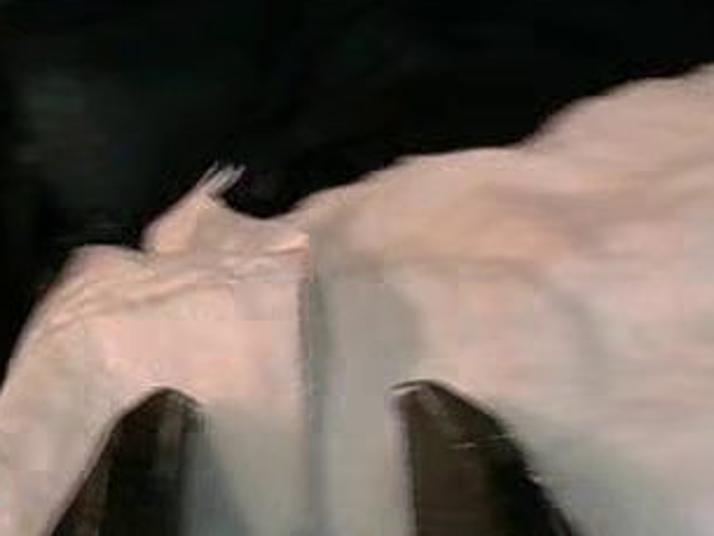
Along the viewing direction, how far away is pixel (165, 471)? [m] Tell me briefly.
Roughly 0.092 metres.
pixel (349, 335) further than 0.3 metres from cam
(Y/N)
N
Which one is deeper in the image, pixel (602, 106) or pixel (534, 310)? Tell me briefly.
The more distant is pixel (602, 106).
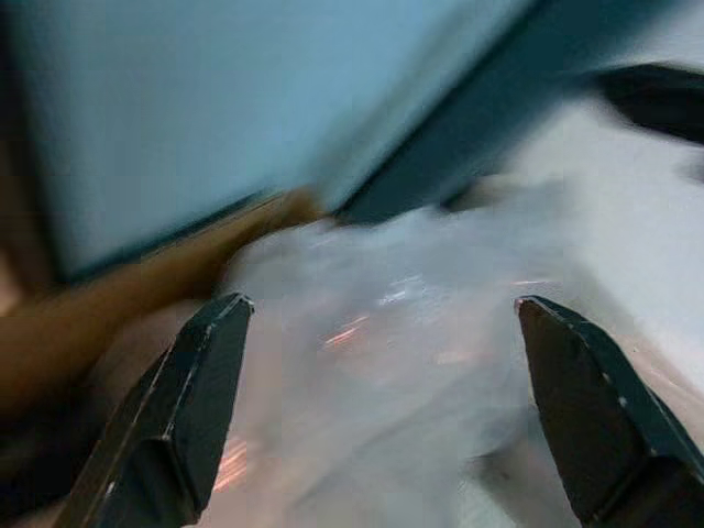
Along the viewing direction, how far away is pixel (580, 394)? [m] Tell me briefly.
Roughly 0.082 metres.
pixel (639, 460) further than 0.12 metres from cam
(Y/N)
N
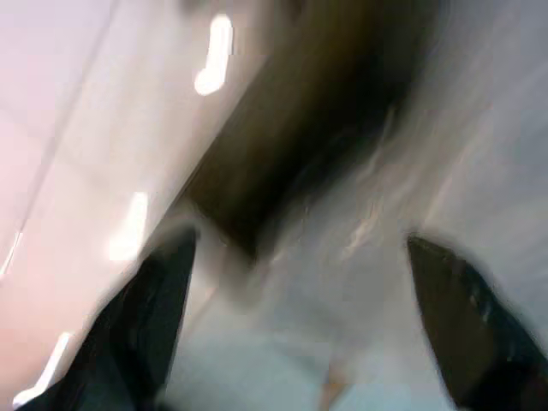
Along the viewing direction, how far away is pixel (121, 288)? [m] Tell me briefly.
Roughly 0.075 metres.
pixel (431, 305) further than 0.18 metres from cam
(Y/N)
N
